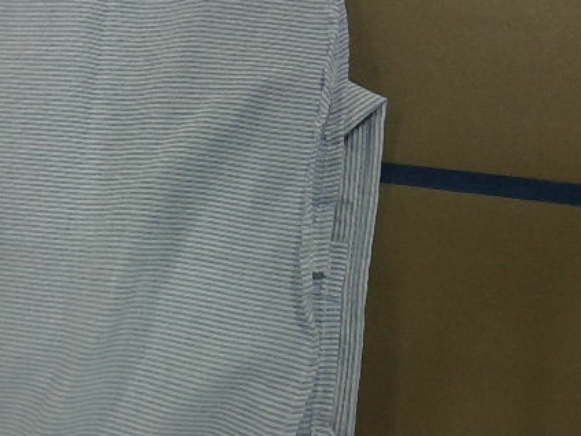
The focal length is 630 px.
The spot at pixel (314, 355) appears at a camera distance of 29.8 cm.
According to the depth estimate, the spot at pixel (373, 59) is 30.8 cm from the camera.
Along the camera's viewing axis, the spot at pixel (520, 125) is 29.6 cm out.
